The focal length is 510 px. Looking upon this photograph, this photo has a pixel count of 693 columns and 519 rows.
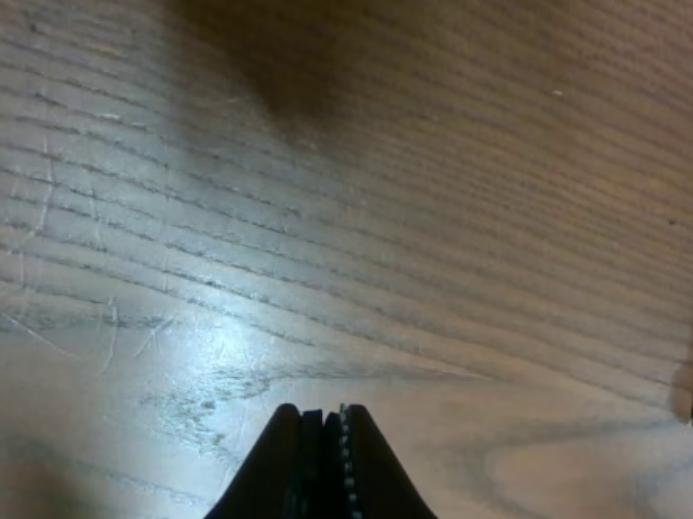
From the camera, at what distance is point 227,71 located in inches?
4.88

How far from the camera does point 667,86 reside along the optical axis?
15.1 cm

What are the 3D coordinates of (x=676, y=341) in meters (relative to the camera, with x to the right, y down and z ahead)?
(0.127, 0.032, 0.201)

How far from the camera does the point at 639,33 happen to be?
142 mm

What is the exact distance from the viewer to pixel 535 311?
0.590 ft

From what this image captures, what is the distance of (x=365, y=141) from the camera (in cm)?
13.9

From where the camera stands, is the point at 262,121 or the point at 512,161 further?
the point at 512,161

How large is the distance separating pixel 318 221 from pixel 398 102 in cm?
4.0

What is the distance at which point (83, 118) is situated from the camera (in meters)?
0.122

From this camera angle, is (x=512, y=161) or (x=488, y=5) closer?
(x=488, y=5)

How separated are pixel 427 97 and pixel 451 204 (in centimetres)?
3.3

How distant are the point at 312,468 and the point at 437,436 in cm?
13.0

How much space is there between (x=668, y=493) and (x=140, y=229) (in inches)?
10.46

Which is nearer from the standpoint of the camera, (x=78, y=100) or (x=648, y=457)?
(x=78, y=100)

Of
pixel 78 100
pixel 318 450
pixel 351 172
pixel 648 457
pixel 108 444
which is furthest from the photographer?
pixel 648 457

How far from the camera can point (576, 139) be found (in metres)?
0.153

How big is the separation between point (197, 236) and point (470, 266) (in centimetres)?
8.5

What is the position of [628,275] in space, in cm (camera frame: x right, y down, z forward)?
(9.8, 0.6, 18.1)

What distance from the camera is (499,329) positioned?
0.180 metres

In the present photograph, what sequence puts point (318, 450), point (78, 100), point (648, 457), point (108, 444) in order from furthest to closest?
1. point (648, 457)
2. point (108, 444)
3. point (78, 100)
4. point (318, 450)

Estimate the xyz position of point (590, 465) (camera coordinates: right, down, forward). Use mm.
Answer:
(106, 90, 226)

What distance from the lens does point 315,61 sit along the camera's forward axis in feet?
0.418

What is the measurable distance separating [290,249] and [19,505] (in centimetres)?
13.4
